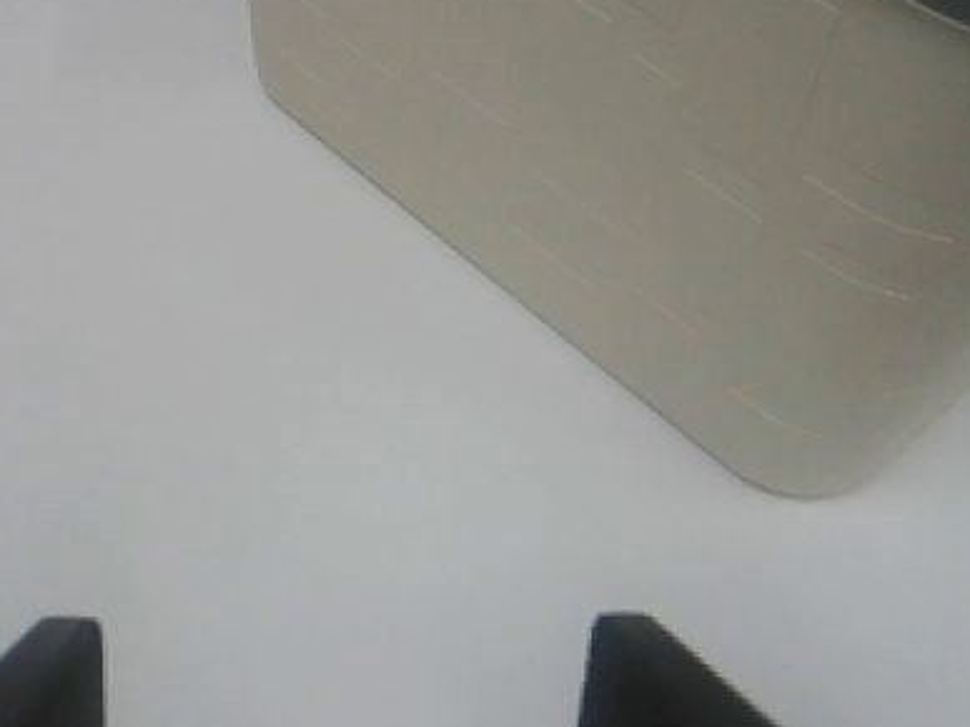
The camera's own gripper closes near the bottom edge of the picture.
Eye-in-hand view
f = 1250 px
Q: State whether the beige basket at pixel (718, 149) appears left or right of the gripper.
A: right
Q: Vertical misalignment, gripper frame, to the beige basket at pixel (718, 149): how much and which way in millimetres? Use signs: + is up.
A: 9
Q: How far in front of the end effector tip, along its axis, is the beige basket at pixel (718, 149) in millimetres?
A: 241
